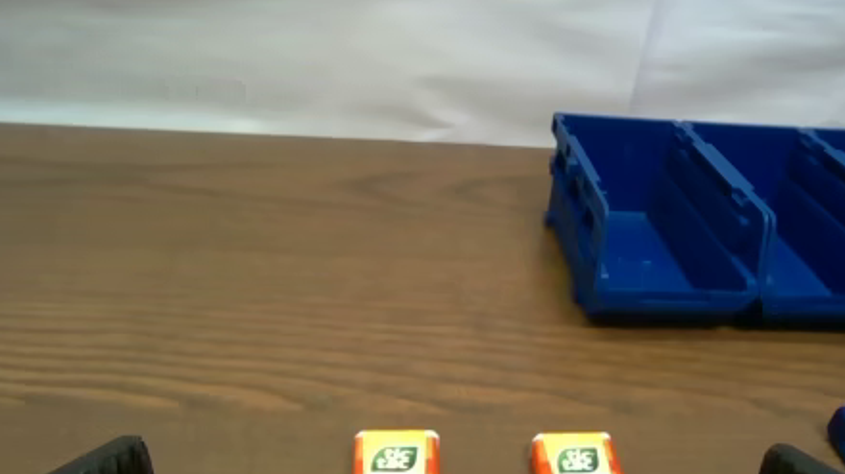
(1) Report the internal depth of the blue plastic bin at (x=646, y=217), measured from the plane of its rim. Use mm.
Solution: 79 millimetres
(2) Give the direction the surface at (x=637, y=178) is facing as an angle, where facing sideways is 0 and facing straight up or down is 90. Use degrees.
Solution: 2 deg
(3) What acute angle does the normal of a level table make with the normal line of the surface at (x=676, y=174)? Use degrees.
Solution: 89 deg
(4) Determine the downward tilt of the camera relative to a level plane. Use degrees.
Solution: 32 deg
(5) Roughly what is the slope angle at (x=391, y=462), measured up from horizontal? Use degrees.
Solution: 2 deg
